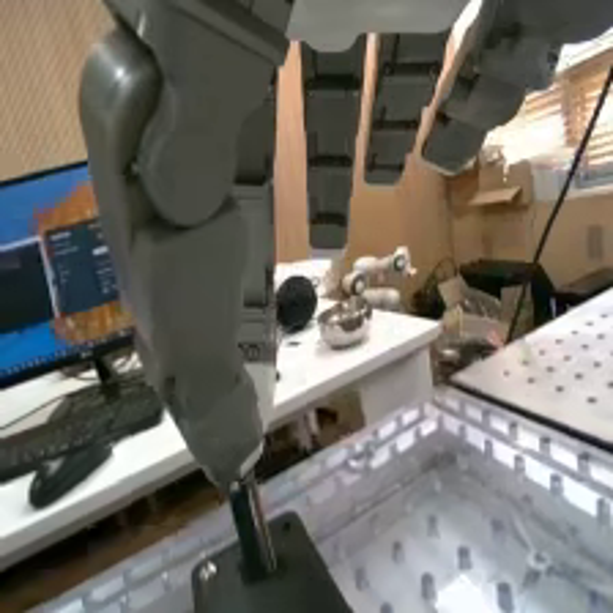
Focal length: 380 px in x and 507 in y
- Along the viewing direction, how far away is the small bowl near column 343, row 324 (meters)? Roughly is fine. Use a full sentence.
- Seen from the camera, the small bowl near column 343, row 324 lies at a depth of 0.73 m.
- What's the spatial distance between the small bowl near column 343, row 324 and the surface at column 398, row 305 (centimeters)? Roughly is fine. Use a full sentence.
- Measured point to point, the small bowl near column 343, row 324 and the surface at column 398, row 305 are 204 cm apart.
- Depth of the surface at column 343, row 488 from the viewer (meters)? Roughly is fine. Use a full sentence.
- The surface at column 343, row 488 appears at a camera distance of 0.27 m.
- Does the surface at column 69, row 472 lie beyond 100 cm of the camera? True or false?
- false
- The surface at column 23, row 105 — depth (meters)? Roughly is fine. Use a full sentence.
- Measured from the camera, the surface at column 23, row 105 is 2.18 m away.
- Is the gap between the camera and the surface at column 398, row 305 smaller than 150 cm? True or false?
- false
